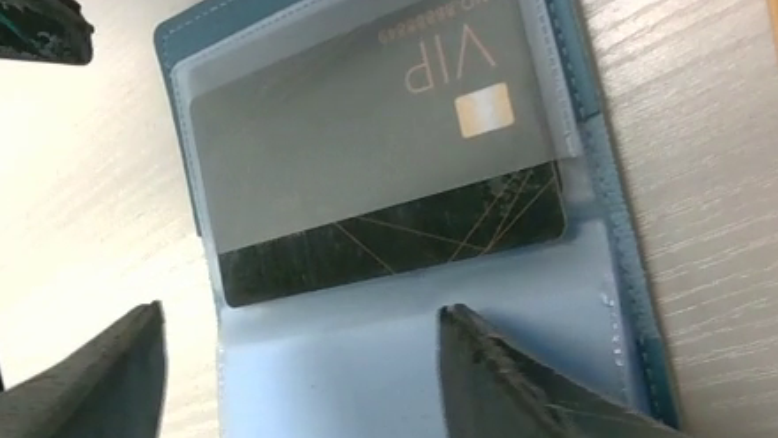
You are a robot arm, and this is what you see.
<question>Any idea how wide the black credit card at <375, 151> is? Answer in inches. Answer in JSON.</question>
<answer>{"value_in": 2.1}</answer>
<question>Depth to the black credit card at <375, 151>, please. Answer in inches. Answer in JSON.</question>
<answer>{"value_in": 6.4}</answer>
